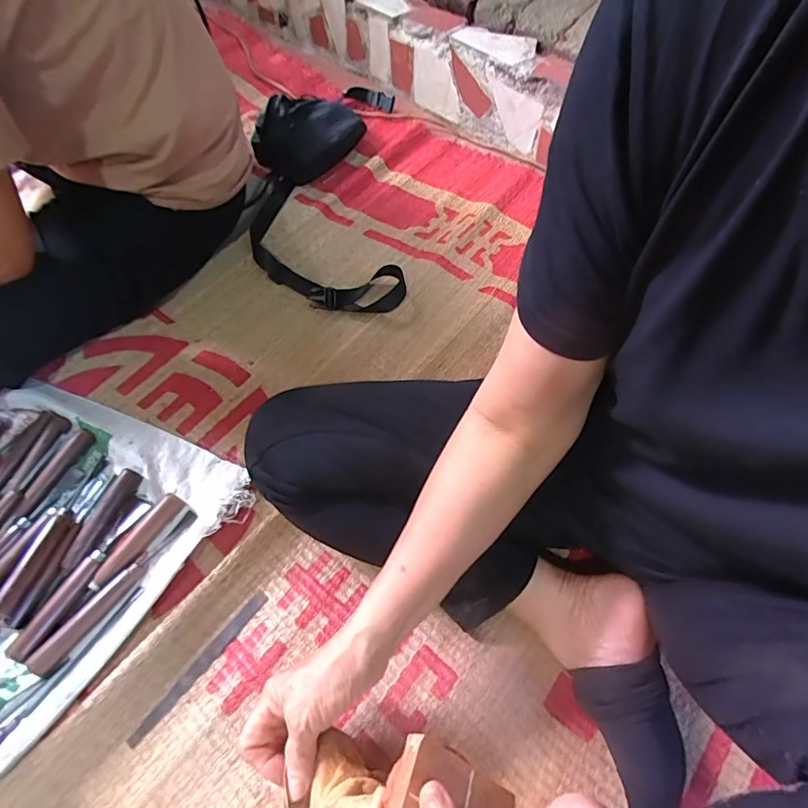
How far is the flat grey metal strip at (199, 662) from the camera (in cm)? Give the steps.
Endpoints: (263, 593), (128, 745)
Real size ~ 19.9 cm
Size in the image = sqrt((263 - 128)**2 + (745 - 593)**2) = 203 px
Focal length ~ 470 px
Depth = focal length * real size / size in the image = 470 * 19.9 / 203 = 46.1 cm
